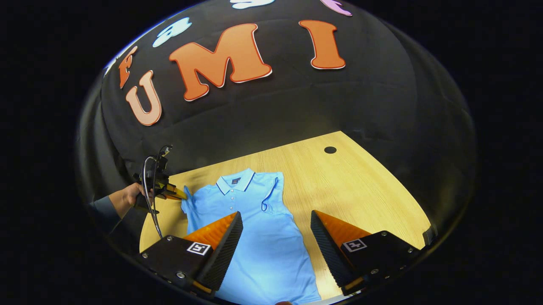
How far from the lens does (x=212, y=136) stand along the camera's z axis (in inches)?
21.21

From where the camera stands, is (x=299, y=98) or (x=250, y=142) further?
(x=250, y=142)

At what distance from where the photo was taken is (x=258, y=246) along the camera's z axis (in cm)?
26.1

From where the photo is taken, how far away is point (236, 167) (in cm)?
57.5

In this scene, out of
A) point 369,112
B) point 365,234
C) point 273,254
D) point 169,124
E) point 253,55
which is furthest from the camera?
point 369,112

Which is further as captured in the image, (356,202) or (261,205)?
(261,205)

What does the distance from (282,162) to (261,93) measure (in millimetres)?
304

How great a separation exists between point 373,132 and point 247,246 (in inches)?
30.11

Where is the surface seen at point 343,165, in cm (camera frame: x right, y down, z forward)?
(24.5, 3.6, 42.4)

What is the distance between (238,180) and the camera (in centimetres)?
48.8

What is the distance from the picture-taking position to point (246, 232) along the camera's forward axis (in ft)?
0.99

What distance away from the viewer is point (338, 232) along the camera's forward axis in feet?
0.28

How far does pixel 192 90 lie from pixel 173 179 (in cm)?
54.5

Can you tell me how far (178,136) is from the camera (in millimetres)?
509

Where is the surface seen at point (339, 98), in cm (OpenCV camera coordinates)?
(28.5, -27.8, 47.9)

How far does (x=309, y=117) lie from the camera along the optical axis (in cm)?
54.0

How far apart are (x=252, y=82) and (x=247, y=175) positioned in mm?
380

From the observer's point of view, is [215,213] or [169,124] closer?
[215,213]

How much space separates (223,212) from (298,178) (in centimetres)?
26.9

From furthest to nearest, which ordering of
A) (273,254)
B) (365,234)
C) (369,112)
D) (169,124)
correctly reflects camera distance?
(369,112)
(169,124)
(273,254)
(365,234)

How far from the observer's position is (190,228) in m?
0.32

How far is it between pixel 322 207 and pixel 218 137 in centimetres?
49.4

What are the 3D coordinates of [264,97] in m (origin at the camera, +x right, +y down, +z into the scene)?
(-0.028, -0.244, 0.458)
